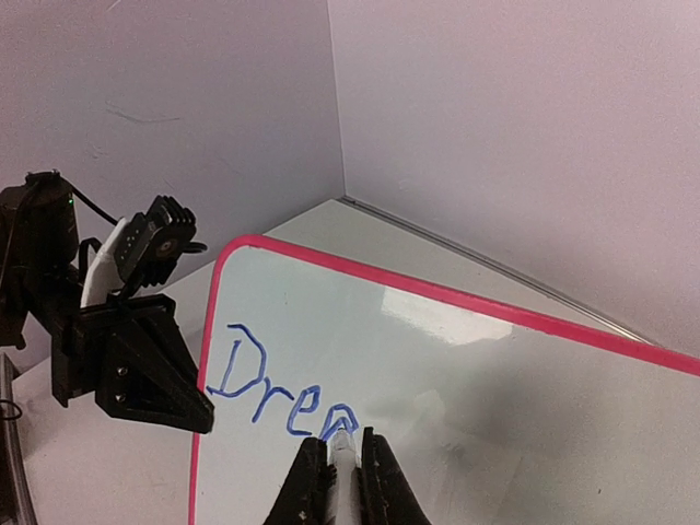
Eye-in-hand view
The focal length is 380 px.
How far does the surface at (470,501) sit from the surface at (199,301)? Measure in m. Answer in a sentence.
In the real scene, the surface at (199,301) and the surface at (470,501) are separated by 0.510 meters, point to point.
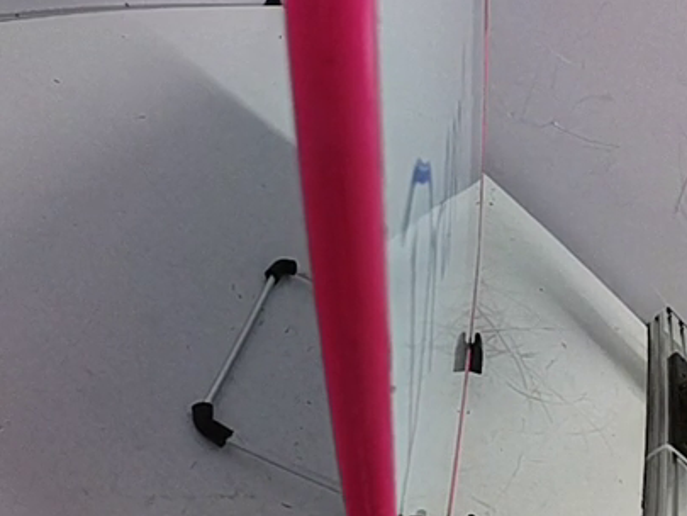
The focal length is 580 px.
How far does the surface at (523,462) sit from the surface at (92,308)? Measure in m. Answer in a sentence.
In the real scene, the surface at (92,308) and the surface at (523,462) are separated by 0.320 meters, point to point.
